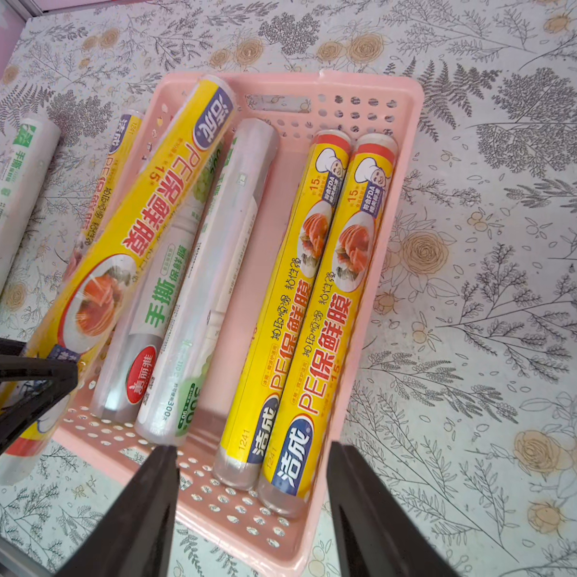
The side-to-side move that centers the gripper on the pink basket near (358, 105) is 9.4 centimetres to the right.
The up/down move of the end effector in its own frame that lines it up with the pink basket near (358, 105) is 9.2 centimetres up.
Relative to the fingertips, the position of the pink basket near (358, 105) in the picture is higher.
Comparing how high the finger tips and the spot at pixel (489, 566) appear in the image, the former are higher.
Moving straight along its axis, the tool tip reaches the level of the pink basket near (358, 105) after 25.7 centimetres.
